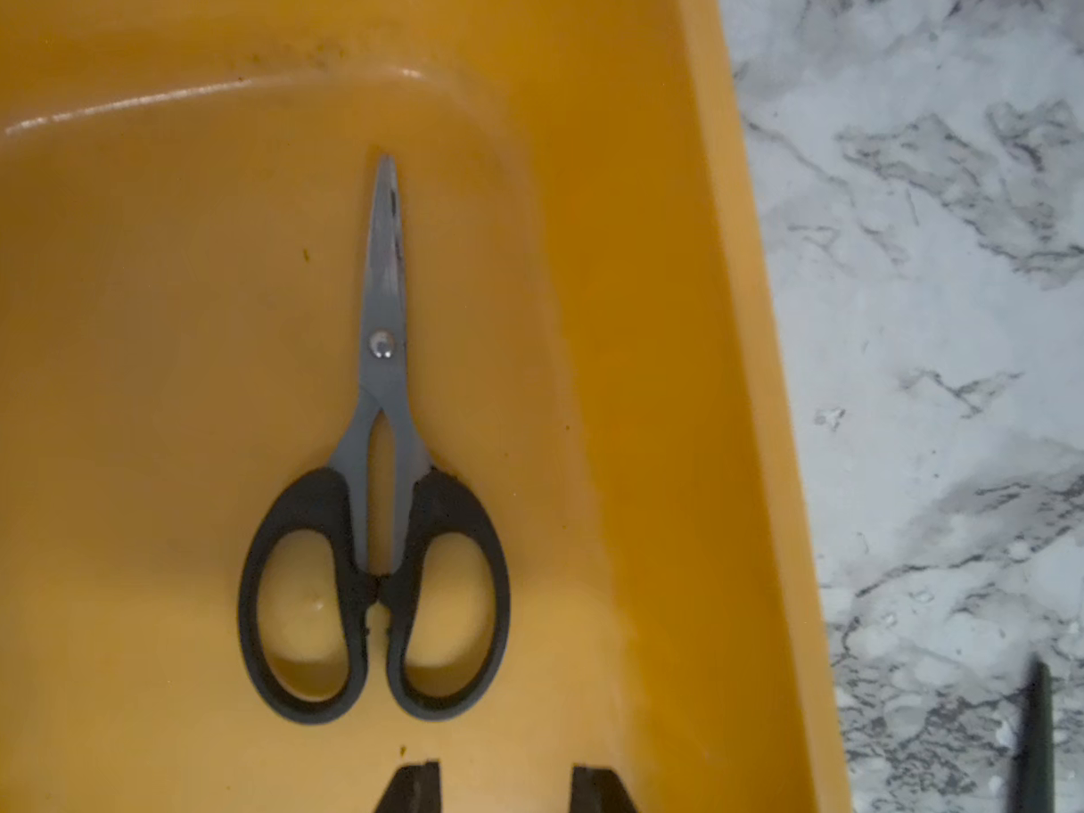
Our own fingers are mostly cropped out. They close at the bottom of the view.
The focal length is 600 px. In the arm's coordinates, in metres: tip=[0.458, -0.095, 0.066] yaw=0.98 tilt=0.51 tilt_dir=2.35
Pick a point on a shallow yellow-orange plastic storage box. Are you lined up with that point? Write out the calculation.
Shallow yellow-orange plastic storage box: pixel (10, 374)
Going straight down, the gripper lands at: (481, 693)
Error right in the image: about -0.103 m
Error up in the image: about 0.068 m
Image right, in the arm's axes = (cos(yaw), sin(yaw)) = (cos(0.98), sin(0.98)) = (0.557, 0.830)
Image up, in the arm's axes = (-sin(yaw), cos(yaw)) = (-0.830, 0.557)
Move = error right * image right + error up * image up = -0.103 * (0.557, 0.830) + 0.068 * (-0.830, 0.557) = (-0.114, -0.048) m
Goal = tip + move = (0.458, -0.095) + (-0.114, -0.048) = (0.344, -0.143) m
Length of the move = sqrt((-0.114)^2 + (-0.048)^2) = 0.124 m
Lined up (within 0.02 m)? 0.124 >= 0.02, so no
